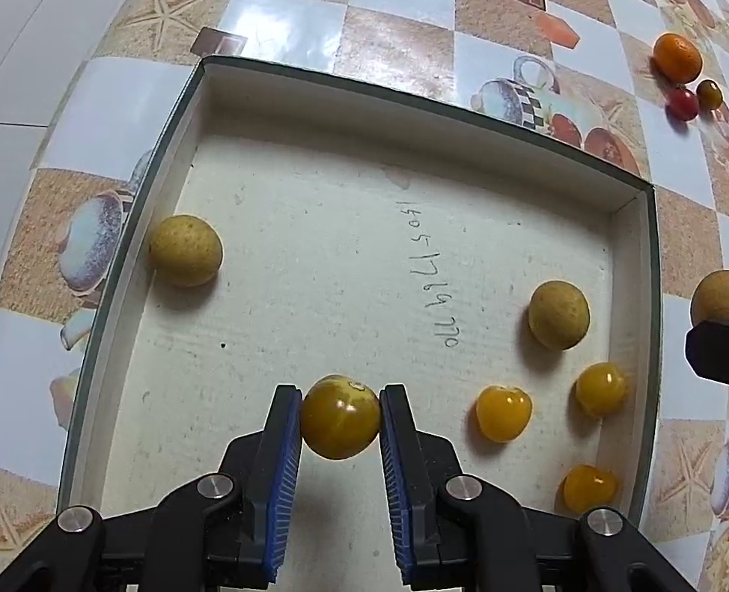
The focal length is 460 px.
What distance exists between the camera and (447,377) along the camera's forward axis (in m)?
0.18

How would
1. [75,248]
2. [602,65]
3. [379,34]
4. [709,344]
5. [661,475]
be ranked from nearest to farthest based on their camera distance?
[709,344] < [75,248] < [661,475] < [379,34] < [602,65]

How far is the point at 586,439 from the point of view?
0.18 meters

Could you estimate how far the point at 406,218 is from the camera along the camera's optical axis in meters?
0.19

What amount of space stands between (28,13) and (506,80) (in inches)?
48.99

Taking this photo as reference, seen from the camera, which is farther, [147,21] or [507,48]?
[507,48]

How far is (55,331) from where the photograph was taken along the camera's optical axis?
15.5 centimetres

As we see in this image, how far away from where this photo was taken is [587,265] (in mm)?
202

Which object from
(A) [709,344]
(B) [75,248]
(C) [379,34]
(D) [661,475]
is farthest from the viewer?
(C) [379,34]

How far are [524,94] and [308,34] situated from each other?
0.393 ft

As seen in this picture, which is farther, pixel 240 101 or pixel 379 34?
pixel 379 34

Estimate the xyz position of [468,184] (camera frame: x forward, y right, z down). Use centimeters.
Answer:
(19.9, 4.7, -4.9)

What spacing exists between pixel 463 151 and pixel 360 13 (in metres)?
0.10

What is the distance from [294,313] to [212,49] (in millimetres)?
139

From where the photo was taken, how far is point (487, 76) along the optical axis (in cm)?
22.3

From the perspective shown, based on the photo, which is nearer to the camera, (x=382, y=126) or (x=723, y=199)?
(x=382, y=126)

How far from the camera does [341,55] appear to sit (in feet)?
0.69

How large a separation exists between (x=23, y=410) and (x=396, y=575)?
0.16 meters

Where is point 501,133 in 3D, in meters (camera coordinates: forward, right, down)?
(0.179, 0.058, -0.067)

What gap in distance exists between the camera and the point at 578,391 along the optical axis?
180mm

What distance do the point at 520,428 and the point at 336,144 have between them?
139mm

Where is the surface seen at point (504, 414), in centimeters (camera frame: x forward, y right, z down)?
(16.1, 5.1, 4.4)

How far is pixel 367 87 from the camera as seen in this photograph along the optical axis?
6.61 inches
